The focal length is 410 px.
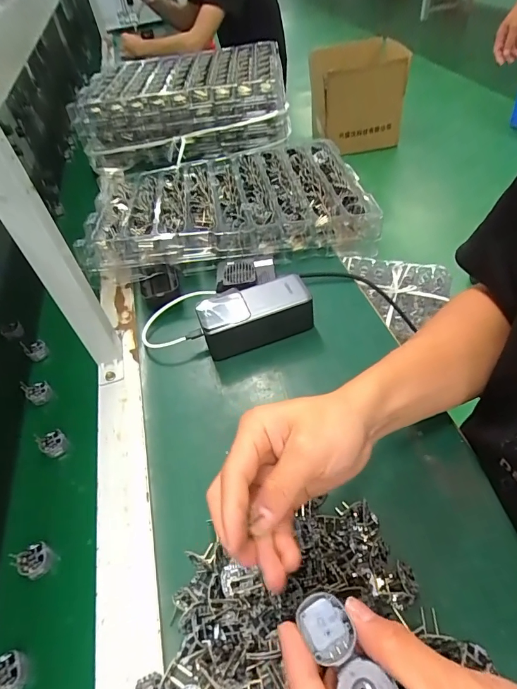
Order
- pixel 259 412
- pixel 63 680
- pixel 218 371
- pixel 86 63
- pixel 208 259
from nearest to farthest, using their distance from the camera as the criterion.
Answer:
pixel 259 412 → pixel 63 680 → pixel 218 371 → pixel 208 259 → pixel 86 63

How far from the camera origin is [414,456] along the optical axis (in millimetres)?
375

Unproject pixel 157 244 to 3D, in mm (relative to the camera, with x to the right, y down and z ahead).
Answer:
(-133, -132, 535)

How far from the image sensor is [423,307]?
1.090m

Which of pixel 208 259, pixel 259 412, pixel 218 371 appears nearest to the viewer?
pixel 259 412

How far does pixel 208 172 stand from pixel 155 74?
345 mm

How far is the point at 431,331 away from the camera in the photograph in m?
0.362

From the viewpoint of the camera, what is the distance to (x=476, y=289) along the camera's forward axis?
391 millimetres

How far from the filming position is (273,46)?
0.854 m

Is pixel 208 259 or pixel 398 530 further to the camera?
pixel 208 259

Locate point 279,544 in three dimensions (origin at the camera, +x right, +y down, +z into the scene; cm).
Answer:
(1.3, 12.0, 24.4)

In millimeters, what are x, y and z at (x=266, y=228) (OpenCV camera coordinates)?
(11, -160, 558)

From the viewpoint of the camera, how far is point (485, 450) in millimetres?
353

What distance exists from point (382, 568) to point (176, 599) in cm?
16.0

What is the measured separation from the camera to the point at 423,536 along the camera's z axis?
1.082 ft

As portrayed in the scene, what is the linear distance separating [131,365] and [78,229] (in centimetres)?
43.2

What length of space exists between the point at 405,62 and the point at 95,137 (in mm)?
1824

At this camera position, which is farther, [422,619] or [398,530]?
[398,530]

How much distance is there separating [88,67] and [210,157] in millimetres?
773

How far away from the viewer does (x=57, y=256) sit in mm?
380

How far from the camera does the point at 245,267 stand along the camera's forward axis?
51.4cm

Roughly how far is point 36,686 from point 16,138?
44.49 inches

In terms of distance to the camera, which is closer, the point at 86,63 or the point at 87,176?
the point at 87,176
